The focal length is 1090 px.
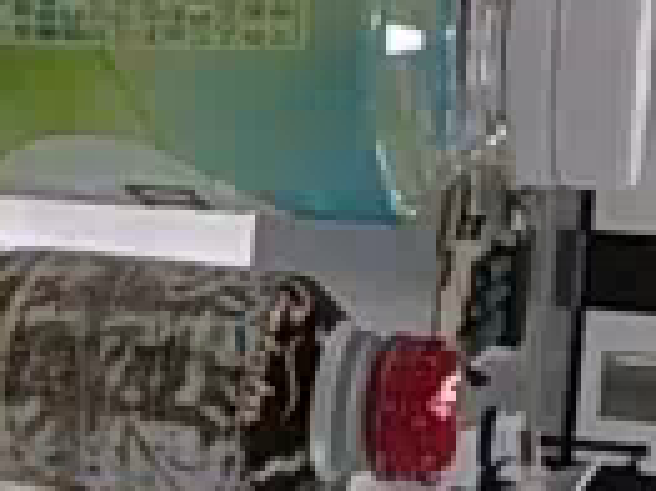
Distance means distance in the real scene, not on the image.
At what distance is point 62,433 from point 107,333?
2.7cm

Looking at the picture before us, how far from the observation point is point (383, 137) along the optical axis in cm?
15.1

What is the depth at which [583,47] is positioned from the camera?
6.10 inches

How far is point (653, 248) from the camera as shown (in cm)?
755.6

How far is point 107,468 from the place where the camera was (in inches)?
10.97

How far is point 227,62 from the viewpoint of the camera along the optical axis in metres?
0.150

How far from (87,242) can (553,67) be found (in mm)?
241

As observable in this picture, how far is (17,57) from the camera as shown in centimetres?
16.0

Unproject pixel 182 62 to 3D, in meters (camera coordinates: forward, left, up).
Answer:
(0.152, 0.019, 0.025)

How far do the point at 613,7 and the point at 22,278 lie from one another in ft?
0.624

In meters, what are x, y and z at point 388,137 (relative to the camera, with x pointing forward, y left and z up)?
(0.151, -0.009, 0.015)

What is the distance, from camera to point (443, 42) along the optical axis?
6.08 inches

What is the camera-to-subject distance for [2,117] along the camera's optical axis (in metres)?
0.165

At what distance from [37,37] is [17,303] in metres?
0.143

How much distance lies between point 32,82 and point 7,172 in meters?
0.020

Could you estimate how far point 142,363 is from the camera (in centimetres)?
27.2

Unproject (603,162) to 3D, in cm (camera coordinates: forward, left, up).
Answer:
(15.9, -4.2, 1.2)

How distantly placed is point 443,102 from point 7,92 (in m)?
0.063
